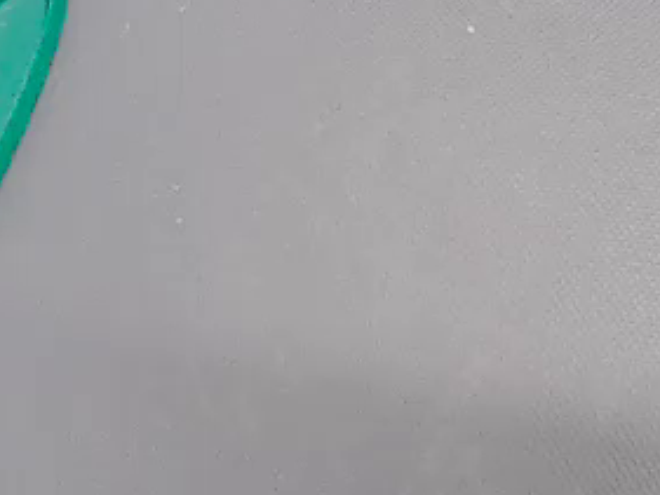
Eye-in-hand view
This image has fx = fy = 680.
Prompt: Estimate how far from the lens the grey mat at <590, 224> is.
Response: 7.7 centimeters

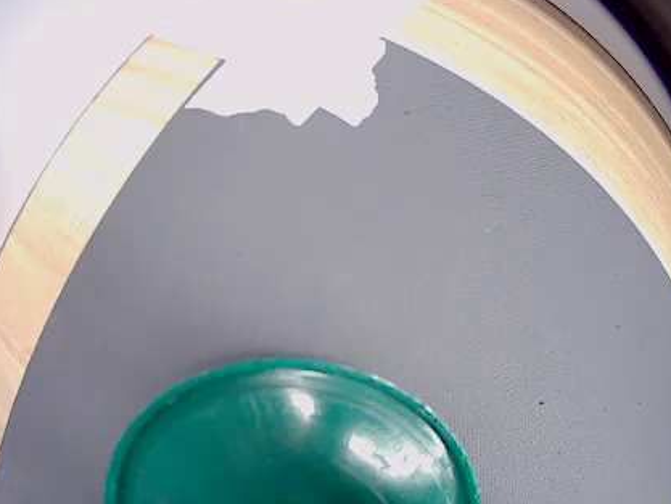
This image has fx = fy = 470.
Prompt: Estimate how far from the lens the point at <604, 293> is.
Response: 9.3 centimeters

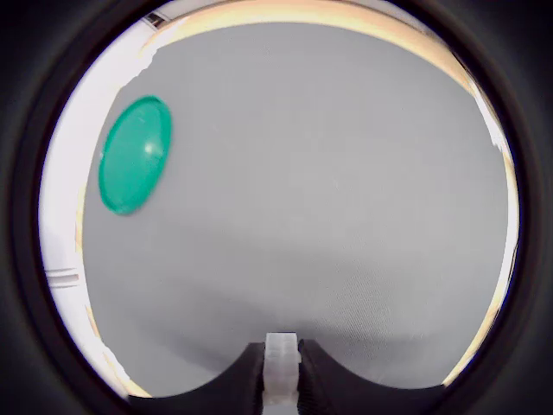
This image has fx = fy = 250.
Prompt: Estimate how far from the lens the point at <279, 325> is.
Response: 11.2 centimeters

